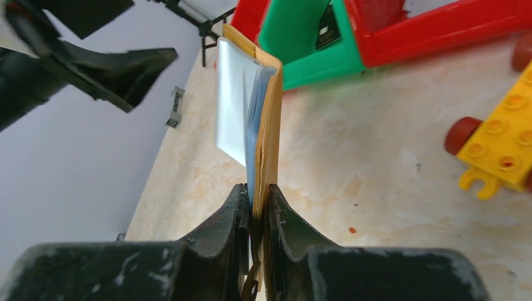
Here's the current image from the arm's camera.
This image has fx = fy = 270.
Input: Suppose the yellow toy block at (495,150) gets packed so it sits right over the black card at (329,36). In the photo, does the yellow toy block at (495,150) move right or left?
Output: left
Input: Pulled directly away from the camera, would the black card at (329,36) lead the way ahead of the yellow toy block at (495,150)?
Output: yes
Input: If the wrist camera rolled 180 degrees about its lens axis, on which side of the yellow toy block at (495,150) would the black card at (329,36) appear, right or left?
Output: right
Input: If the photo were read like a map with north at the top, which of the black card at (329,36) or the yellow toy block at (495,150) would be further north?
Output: the black card
